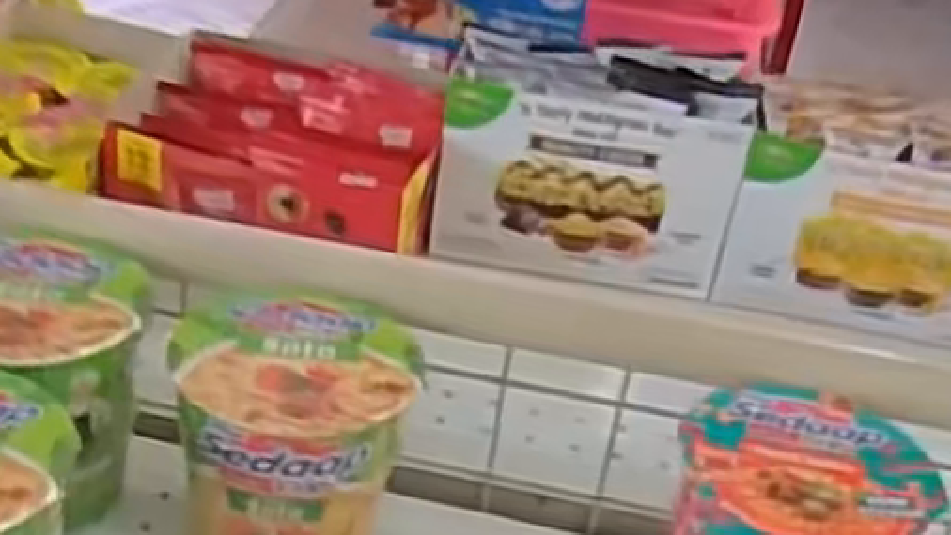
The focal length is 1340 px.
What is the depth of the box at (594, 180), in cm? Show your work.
Edge pixels: (441, 136), (743, 180)
True size ~ 19.2 cm
Apparent size = sqrt((743 - 441)**2 + (180 - 136)**2) = 305 px
Distance from the camera = focal length * true size / apparent size = 1340 * 19.2 / 305 = 84.4 cm
